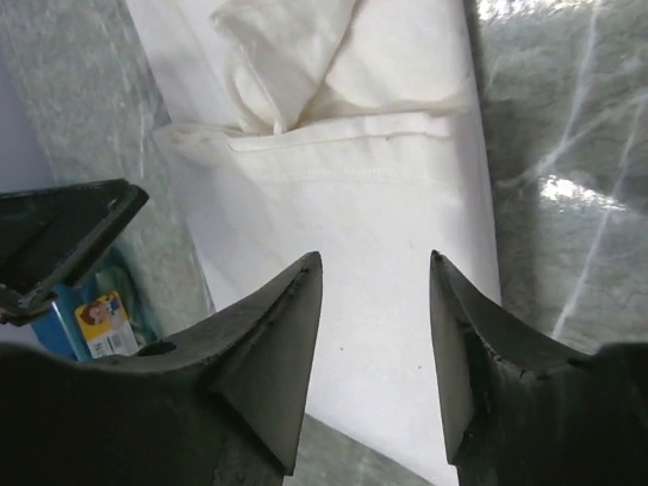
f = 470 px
Question for the scene: gripper goes 5.3 cm ahead in its facing direction — is the white cloth near (305, 44) still beyond it? Reply YES or NO. YES
Is the closest approach of the TCP's axis to the white cloth near (305, 44) within 2 cm? Reply YES or NO. NO
